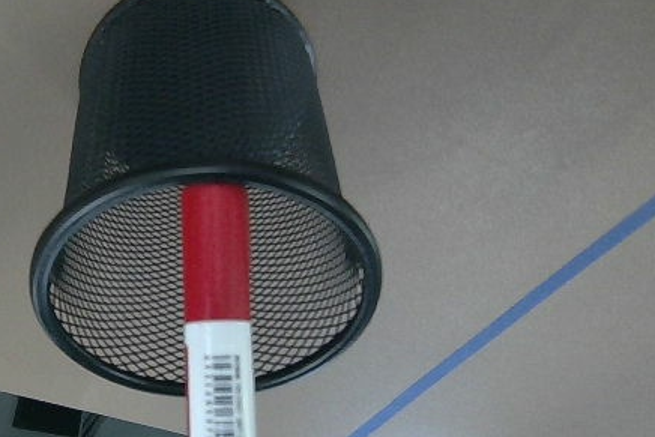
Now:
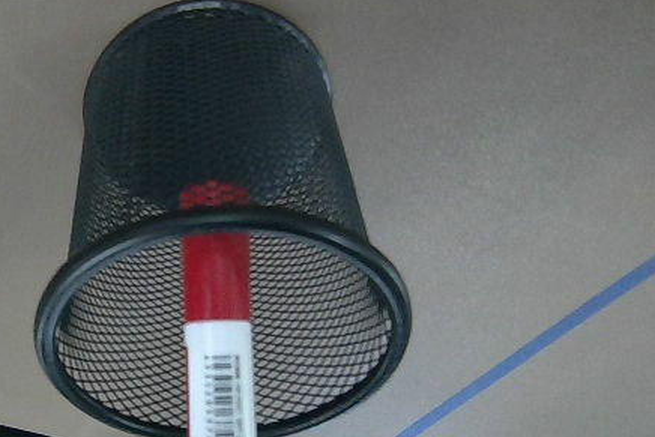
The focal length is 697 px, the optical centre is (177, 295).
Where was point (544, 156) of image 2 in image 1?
[523, 104]
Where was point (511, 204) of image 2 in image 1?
[493, 155]
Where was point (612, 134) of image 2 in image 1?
[590, 78]
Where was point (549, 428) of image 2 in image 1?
[548, 389]
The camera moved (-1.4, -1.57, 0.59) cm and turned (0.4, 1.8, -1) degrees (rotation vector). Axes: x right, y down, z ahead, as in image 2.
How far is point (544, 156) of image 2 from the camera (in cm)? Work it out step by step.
Match in image 1: (523, 104)
Lens distortion: small
With the camera's turn undone = (523, 104) rotated by (-0.4, -1.8, 1) degrees = (499, 118)
Parallax in x = 499 − 544 = -45 px
Pixels from centre = 499 − 177 = 322 px
Depth = (focal length × move right − pixels from centre × move ahead) ÷ parallax = (697 × (-1.4) − 322 × 0.59) ÷ (-45) = (-975.8 − 189.98) ÷ (-45) = -1165.78 ÷ (-45) = 25.9 cm
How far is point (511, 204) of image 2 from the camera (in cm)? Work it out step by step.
Match in image 1: (493, 155)
Lens distortion: small
With the camera's turn undone = (493, 155) rotated by (-0.4, -1.8, 1) degrees = (469, 167)
Parallax in x = 469 − 511 = -42 px
Pixels from centre = 469 − 177 = 292 px
Depth = (focal length × move right − pixels from centre × move ahead) ÷ parallax = (697 × (-1.4) − 292 × 0.59) ÷ (-42) = (-975.8 − 172.28) ÷ (-42) = -1148.08 ÷ (-42) = 27.3 cm
